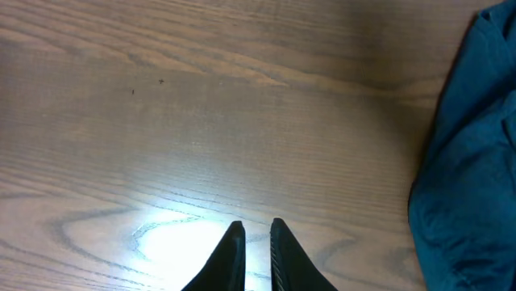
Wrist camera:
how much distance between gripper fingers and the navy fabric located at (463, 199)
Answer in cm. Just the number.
33.6
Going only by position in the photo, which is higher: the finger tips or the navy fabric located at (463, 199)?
the navy fabric located at (463, 199)
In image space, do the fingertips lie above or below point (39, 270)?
above
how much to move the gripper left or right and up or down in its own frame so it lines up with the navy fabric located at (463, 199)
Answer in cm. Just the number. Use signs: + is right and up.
25.0, -12.0
